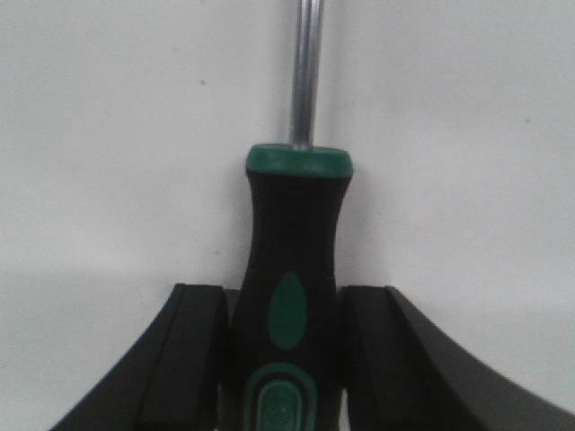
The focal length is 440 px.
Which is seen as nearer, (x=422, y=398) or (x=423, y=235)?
(x=422, y=398)

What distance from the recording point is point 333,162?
0.319 feet

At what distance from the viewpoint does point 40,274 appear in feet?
0.405

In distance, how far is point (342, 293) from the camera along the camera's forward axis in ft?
0.361

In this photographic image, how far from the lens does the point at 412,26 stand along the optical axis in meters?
0.110

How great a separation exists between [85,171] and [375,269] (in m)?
0.082

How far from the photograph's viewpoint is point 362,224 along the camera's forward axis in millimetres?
121

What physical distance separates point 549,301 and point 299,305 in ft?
0.243

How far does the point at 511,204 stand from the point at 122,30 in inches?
4.32

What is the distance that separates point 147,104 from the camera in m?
0.115

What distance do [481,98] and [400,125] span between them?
0.070ft

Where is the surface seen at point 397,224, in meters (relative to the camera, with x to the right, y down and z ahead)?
(0.030, 0.007, 0.122)

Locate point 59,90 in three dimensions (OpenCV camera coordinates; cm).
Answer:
(-5.8, -2.8, 11.4)

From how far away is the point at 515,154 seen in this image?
11.7 centimetres

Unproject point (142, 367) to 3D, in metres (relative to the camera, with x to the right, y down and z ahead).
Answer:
(-0.025, 0.029, 0.077)

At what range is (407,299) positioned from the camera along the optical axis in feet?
0.352

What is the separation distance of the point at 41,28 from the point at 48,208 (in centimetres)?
4.6

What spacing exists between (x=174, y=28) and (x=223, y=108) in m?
0.022

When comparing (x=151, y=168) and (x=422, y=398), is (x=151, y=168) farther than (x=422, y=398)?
Yes

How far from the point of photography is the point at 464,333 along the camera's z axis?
12.5 centimetres
